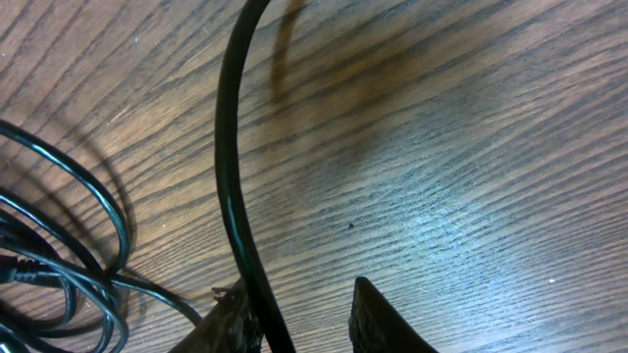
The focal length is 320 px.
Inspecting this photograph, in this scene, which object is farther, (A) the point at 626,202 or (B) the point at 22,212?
(B) the point at 22,212

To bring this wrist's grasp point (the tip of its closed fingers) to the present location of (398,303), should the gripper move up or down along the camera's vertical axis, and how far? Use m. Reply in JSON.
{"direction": "down", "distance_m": 0.023}

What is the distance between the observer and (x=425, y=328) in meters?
0.15

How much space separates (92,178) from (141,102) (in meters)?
0.05

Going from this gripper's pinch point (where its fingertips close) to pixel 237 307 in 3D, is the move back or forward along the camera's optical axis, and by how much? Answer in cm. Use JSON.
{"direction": "back", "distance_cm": 2.4}

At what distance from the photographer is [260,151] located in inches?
4.81

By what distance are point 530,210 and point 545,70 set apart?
0.05 meters

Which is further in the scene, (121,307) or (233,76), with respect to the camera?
(121,307)

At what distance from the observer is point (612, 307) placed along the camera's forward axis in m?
0.13

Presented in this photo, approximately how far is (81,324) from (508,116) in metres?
0.24

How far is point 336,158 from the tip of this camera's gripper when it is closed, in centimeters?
4.8

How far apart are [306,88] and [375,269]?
81mm

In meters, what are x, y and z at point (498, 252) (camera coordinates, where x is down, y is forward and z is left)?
(0.031, 0.125, -0.074)

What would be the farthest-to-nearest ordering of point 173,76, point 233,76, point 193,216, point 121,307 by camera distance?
point 121,307
point 193,216
point 173,76
point 233,76

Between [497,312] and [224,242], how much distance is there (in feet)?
0.41

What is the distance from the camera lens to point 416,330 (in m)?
0.15

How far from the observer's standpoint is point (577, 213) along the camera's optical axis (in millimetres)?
113

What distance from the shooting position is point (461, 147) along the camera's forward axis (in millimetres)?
110

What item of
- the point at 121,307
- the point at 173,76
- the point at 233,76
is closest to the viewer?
the point at 233,76

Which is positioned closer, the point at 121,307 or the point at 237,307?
the point at 237,307

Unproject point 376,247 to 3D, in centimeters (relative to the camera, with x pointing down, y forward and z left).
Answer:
(3.0, 13.2, -2.7)

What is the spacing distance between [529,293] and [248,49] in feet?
0.48

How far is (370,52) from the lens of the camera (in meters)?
0.10

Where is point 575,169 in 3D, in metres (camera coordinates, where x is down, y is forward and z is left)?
(-0.002, 0.107, -0.090)

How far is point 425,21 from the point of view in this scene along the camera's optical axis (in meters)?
0.10

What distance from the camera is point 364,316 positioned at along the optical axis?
83mm

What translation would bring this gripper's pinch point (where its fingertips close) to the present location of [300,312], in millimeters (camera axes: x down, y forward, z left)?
(32, 59, 5)
